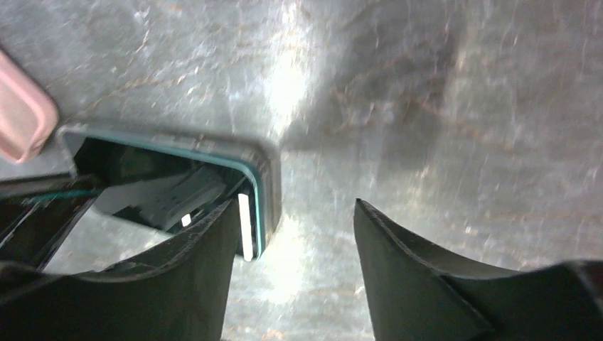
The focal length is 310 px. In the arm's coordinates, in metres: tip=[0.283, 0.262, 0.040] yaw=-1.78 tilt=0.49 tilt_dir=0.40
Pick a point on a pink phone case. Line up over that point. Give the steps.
Pink phone case: pixel (28, 109)
Where the gripper would land: (312, 176)
Offset right in the image ≈ -0.202 m
Offset up in the image ≈ 0.026 m
Image right, in the arm's axes = (cos(yaw), sin(yaw)) = (cos(-1.78), sin(-1.78)) = (-0.208, -0.978)
Image up, in the arm's axes = (-sin(yaw), cos(yaw)) = (0.978, -0.208)
Move = offset right × image right + offset up × image up = -0.202 × (-0.208, -0.978) + 0.026 × (0.978, -0.208) = (0.067, 0.192) m
New position = tip + move = (0.283, 0.262) + (0.067, 0.192) = (0.350, 0.454) m
Length of the move = √(0.067² + 0.192²) = 0.203 m
Lined up before the move (within 0.02 m)? 0.203 ≥ 0.02, so no
